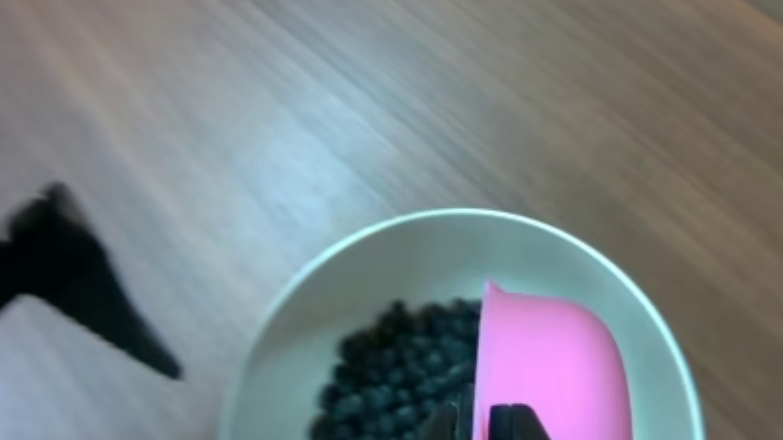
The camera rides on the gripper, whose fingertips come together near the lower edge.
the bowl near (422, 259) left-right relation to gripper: left
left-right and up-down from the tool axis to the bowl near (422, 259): 29 mm to the left / 61 mm down
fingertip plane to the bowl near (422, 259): 164 mm
